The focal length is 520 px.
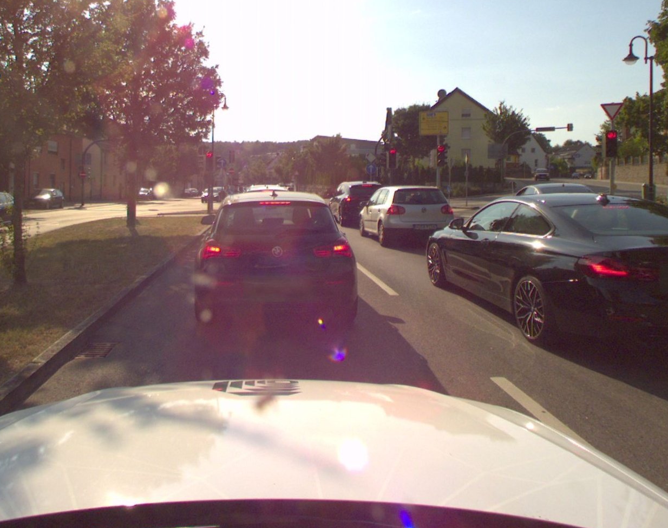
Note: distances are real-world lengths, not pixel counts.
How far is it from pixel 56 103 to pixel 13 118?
64cm

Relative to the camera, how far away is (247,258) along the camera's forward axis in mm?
5193

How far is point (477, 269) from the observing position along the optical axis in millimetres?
8801

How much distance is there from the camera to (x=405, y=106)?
179 feet

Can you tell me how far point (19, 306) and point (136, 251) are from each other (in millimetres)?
5080

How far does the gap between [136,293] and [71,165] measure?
4966 cm

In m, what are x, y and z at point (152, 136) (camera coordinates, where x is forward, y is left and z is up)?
(15.71, 5.85, 3.97)

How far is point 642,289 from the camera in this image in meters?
4.59

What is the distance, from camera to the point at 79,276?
7691 millimetres

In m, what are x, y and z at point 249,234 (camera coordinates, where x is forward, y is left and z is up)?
(5.19, 0.87, 0.29)

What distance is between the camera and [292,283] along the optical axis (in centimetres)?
521

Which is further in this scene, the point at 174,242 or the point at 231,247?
the point at 174,242

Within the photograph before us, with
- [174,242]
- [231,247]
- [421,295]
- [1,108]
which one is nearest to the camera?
[231,247]

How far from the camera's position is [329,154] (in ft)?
200

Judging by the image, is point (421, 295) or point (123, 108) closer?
point (421, 295)

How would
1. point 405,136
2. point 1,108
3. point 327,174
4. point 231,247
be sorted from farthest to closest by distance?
point 327,174 > point 405,136 > point 1,108 > point 231,247

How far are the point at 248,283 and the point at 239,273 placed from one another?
263 mm

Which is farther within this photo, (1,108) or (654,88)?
(654,88)

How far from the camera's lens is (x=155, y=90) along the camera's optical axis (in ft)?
48.2

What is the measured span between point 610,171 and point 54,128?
3497 inches

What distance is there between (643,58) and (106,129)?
19552 mm

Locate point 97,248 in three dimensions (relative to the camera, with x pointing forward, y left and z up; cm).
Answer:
(1163, 557, 32)

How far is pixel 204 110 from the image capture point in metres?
16.1
